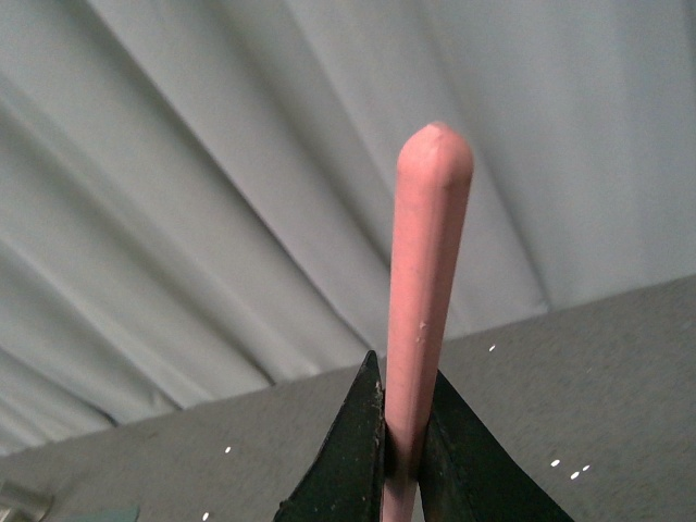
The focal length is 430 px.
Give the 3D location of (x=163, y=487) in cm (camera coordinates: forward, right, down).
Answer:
(59.1, -25.4, 30.5)

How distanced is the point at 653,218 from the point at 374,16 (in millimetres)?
319

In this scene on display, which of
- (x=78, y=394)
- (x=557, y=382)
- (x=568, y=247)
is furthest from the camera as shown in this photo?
(x=78, y=394)

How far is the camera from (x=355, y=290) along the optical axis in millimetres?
493

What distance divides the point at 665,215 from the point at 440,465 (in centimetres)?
44.8

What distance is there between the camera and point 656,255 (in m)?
0.421

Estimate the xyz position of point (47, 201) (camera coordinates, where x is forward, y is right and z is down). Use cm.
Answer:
(45.0, -31.6, -6.8)

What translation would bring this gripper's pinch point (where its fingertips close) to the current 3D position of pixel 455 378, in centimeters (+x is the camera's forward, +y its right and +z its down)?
(34.9, 10.3, 9.5)

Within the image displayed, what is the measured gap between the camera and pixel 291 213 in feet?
1.404

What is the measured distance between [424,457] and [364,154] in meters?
0.349

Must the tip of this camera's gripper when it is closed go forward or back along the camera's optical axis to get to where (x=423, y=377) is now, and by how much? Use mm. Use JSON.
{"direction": "back", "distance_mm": 29}

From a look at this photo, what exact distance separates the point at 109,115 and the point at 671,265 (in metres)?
0.545

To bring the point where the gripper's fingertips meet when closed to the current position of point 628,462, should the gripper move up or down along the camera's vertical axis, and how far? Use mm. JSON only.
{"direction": "down", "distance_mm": 124}

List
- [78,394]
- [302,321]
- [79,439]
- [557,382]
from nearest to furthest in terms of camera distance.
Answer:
1. [557,382]
2. [302,321]
3. [78,394]
4. [79,439]

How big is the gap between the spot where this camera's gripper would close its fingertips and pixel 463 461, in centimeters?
3.6

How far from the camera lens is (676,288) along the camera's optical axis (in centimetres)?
37.9

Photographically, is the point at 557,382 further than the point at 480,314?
No

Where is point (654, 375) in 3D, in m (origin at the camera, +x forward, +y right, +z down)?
(0.345, 0.246, 0.088)

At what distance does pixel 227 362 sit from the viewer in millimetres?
592

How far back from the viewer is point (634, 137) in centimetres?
36.8

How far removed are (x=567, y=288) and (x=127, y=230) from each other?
0.475 meters

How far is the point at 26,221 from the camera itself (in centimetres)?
46.2

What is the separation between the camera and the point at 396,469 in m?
0.082

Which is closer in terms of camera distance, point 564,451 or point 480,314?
point 564,451

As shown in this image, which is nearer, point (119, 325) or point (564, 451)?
point (564, 451)

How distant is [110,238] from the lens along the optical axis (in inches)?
19.03

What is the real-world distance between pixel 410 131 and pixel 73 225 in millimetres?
376
